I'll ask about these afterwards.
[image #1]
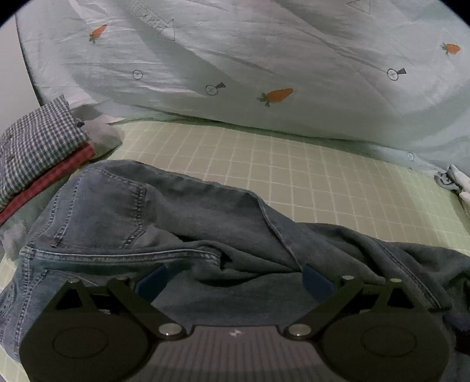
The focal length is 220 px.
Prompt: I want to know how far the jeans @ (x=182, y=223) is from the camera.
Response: 27.7 cm

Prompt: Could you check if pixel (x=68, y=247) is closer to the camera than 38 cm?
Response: Yes

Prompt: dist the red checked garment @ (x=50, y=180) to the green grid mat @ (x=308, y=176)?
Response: 46.5 cm

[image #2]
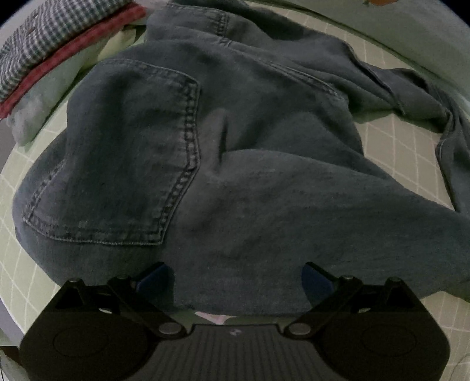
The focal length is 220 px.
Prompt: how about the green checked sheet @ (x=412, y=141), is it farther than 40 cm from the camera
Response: No

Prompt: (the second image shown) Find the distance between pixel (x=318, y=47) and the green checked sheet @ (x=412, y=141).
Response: 15.2 cm

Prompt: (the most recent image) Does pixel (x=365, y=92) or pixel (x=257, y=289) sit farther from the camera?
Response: Pixel (x=365, y=92)

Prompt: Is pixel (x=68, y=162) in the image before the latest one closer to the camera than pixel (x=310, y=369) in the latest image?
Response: No

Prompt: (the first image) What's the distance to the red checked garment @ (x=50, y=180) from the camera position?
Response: 26.2 cm

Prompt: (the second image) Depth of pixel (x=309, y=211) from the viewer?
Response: 13.8 cm

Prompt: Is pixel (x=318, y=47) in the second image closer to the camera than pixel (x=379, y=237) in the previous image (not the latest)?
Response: Yes

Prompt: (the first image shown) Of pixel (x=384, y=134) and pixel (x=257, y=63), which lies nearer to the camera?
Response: Pixel (x=257, y=63)

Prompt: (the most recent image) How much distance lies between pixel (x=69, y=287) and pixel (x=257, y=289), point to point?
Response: 10.8 cm

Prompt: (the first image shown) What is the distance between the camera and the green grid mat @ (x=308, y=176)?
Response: 39.7 cm

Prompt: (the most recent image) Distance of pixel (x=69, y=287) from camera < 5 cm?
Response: No

